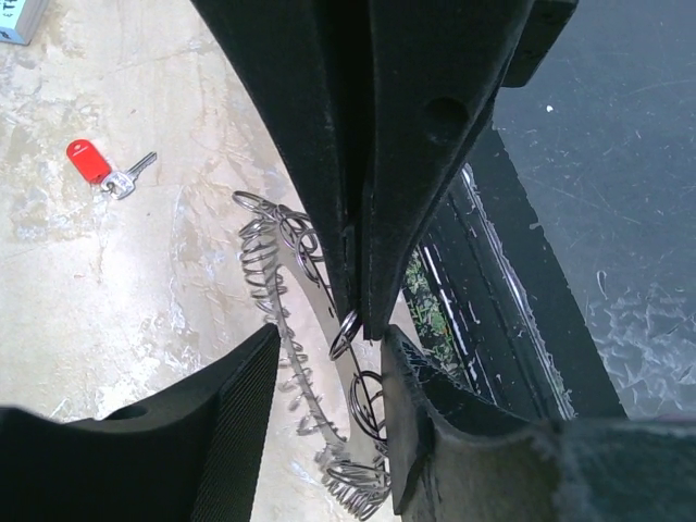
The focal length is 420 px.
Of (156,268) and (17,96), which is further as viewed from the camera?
(17,96)

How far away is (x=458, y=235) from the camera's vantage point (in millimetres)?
377

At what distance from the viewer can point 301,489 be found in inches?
12.06

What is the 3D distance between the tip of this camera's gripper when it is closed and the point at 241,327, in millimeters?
208

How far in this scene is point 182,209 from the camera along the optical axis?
363mm

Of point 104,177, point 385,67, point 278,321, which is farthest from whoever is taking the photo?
point 104,177

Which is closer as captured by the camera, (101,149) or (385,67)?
(385,67)

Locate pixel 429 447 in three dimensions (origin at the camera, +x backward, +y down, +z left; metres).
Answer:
(-0.066, 0.029, -0.012)

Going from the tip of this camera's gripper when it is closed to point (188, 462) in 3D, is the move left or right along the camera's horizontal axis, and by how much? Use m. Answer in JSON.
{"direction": "left", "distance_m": 0.017}

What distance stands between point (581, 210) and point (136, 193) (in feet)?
1.317

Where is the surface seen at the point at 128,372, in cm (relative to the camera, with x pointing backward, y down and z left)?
(-31.9, 8.2, 17.1)

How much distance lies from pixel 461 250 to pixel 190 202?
0.240 m

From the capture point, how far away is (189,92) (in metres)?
0.400

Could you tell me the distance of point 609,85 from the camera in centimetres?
44.1

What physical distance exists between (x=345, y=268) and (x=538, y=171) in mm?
354

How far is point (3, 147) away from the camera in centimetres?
36.5

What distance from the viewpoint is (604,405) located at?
339mm

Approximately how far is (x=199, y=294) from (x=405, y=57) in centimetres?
31.6

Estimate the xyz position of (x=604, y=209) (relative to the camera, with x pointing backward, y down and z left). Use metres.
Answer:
(-0.394, -0.052, -0.236)

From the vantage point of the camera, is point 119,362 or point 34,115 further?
point 34,115

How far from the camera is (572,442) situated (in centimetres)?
3.2

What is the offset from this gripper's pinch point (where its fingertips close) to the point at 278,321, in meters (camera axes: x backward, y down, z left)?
(-0.194, 0.021, 0.052)

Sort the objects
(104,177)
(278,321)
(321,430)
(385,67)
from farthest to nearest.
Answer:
(104,177) → (278,321) → (321,430) → (385,67)

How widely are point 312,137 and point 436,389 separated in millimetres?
56

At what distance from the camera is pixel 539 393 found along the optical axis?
34.0 centimetres

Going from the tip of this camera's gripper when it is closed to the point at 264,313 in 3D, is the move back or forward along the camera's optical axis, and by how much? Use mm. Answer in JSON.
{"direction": "forward", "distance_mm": 195}

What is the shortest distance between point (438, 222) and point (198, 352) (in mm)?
230
